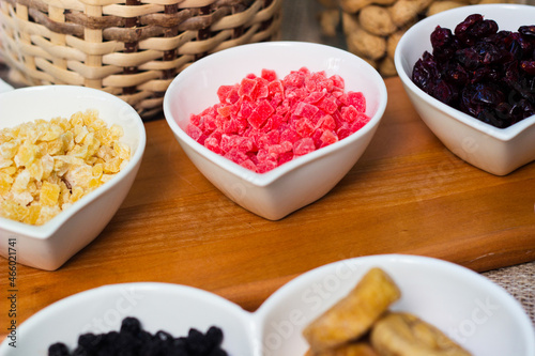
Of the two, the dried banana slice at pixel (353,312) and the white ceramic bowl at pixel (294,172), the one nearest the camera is the dried banana slice.
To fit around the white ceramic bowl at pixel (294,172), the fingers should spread 0.104 metres.
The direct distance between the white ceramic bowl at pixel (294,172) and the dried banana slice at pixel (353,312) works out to 0.091 metres.
